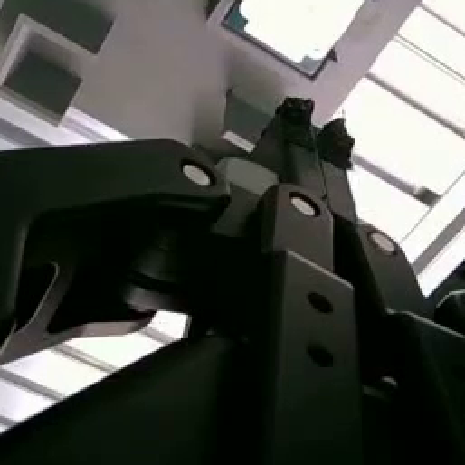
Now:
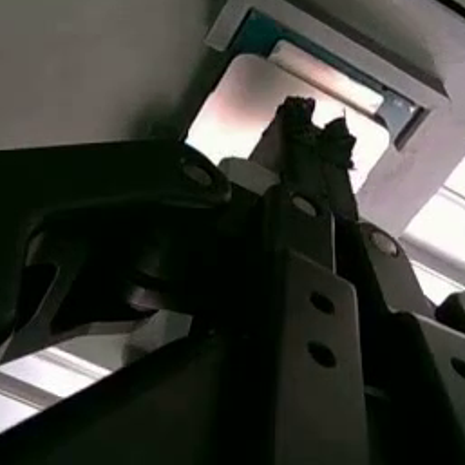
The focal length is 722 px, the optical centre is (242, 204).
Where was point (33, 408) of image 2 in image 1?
hidden
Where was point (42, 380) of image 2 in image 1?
hidden
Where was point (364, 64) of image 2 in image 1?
out of view
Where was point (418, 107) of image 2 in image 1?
out of view
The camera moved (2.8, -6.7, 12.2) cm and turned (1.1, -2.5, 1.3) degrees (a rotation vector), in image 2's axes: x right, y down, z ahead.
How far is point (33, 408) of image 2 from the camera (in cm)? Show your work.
In image 1: hidden, so can't triangulate
Estimated depth ~ 25.5 cm
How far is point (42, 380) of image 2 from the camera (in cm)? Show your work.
In image 1: hidden, so can't triangulate
Estimated depth ~ 24.9 cm
